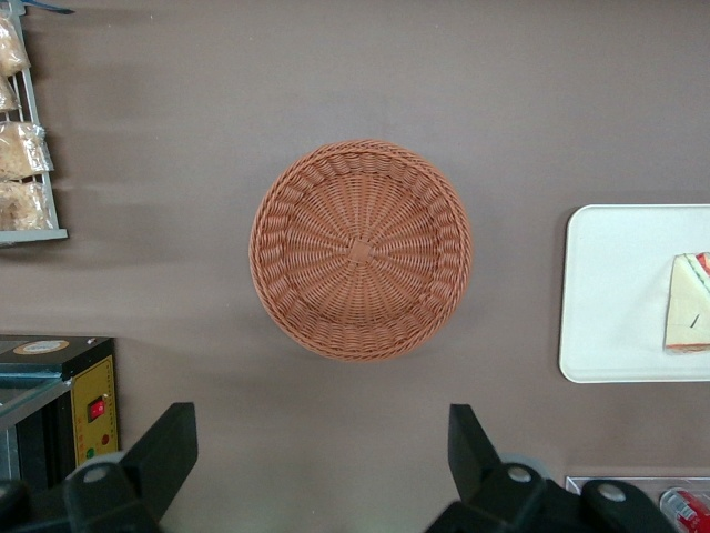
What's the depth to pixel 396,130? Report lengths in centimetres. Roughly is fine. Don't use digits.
sixty centimetres
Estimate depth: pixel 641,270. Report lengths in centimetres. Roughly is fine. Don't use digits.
sixty-three centimetres
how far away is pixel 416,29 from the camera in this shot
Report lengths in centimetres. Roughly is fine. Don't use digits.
fifty-eight centimetres
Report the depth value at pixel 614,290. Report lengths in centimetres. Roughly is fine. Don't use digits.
sixty-three centimetres
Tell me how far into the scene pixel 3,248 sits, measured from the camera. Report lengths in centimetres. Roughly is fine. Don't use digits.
sixty-two centimetres
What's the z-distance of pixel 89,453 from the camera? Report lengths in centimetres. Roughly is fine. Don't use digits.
fifty-seven centimetres
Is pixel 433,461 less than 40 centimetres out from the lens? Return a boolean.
false
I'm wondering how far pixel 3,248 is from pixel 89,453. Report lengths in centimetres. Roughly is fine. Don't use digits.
thirty-two centimetres
